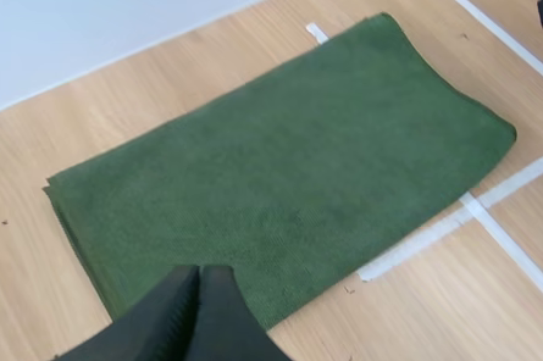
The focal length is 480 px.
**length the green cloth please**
Roughly 35.6 centimetres

